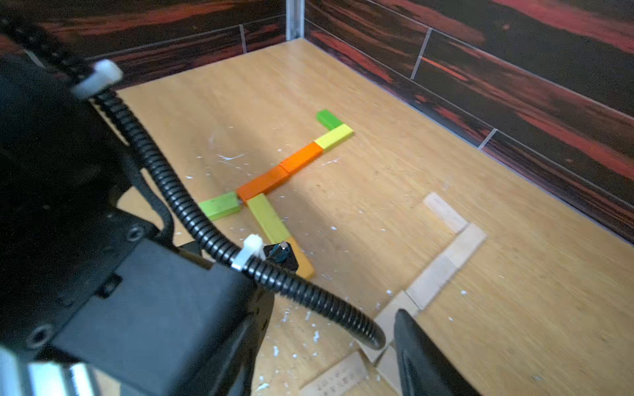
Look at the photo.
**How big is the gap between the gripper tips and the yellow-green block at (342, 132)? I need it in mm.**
Approximately 423 mm.

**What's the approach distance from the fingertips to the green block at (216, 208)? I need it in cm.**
Approximately 24.1 cm.

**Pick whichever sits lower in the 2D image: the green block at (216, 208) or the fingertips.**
The fingertips.

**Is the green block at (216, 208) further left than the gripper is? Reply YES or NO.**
YES

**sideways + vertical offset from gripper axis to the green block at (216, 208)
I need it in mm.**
Left: 165 mm; down: 84 mm.

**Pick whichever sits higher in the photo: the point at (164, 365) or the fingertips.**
The fingertips.

